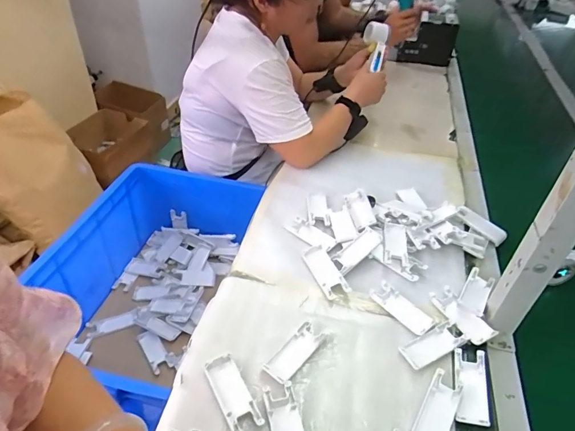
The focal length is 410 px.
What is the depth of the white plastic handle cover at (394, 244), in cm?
74.3
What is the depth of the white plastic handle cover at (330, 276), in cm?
68.4
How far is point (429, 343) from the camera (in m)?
0.593
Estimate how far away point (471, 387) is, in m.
0.547
